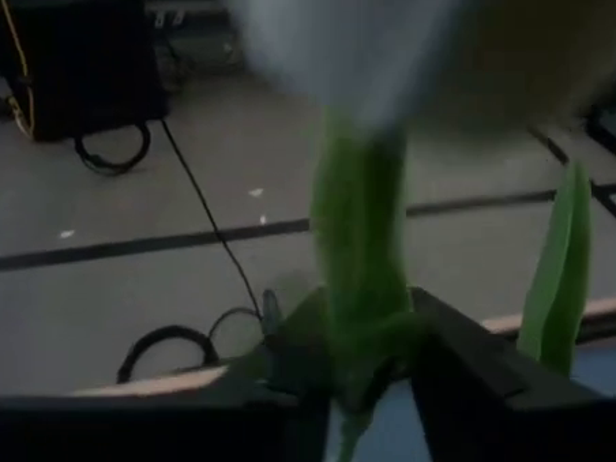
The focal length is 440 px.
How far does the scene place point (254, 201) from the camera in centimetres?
185.7

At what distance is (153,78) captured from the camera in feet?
6.909

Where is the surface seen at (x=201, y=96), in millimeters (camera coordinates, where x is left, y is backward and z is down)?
(586, -2471, -743)

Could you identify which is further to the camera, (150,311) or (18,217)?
(18,217)

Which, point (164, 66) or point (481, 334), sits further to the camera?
point (164, 66)

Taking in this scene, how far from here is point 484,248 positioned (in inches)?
65.68

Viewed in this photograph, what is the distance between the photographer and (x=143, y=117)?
2207 millimetres

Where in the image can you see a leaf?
(559, 271)

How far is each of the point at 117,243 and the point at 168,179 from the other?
39.7 centimetres

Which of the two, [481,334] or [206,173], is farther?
[206,173]

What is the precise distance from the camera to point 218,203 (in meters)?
1.840

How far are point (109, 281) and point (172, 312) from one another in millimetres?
274

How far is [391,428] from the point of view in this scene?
329 millimetres

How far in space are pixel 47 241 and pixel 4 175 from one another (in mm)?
525

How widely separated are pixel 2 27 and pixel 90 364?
1382mm

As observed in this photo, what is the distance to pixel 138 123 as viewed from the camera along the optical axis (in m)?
2.209

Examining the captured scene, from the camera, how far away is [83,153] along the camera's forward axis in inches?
77.75

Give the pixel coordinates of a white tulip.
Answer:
(357,40)

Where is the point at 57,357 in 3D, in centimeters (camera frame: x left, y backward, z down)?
(73.8, -133.6, 37.6)
